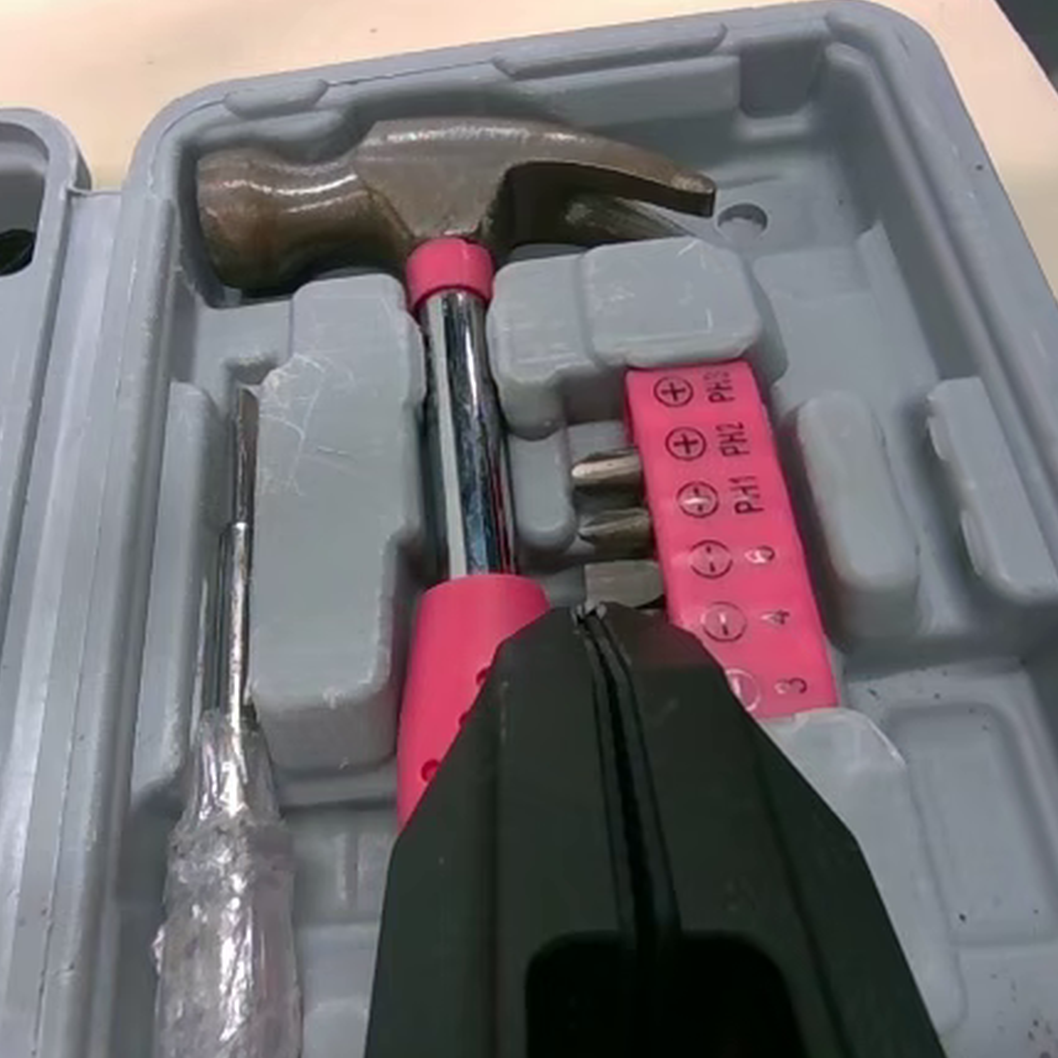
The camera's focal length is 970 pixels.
<question>Set the gripper width for the pink bit holder seen at 728,531: how wide is it, in centimeters?</question>
<answer>1.6</answer>
<question>What's farther from the viewpoint: the hammer seen at 442,210 or the pink bit holder seen at 728,531?</question>
<answer>hammer</answer>
<question>How much distance separates the camera from the screwdriver seen at 228,926, in centimeters?</question>
<answer>10.1</answer>
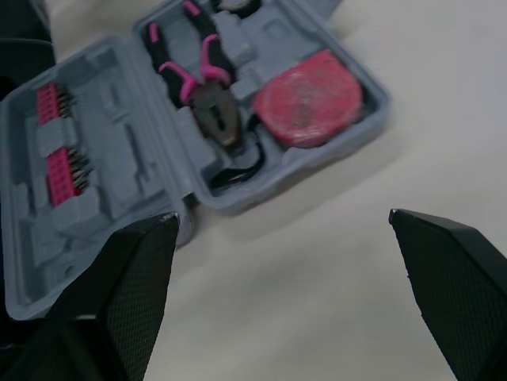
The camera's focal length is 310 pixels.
<question>Set the gripper width for the pink tape measure seen at 309,100: how wide is it, in centimeters?</question>
<answer>5.8</answer>
<question>How much distance separates the camera from the pink tape measure seen at 309,100, in centimeters?</question>
<answer>17.9</answer>
